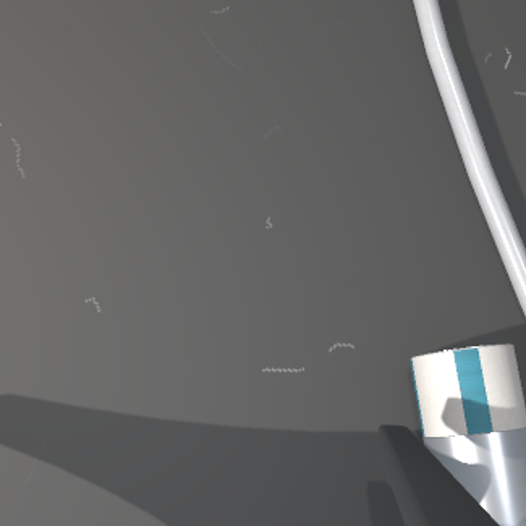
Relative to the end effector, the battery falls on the right.
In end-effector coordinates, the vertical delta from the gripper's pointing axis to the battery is 0.3 inches down.
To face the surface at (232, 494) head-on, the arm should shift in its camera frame down.
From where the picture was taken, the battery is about 5.4 inches away.
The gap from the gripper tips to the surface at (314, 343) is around 1.9 inches.
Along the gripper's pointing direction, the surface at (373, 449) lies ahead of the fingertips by 0.8 inches.
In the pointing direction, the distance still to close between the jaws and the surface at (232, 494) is 0.4 inches.
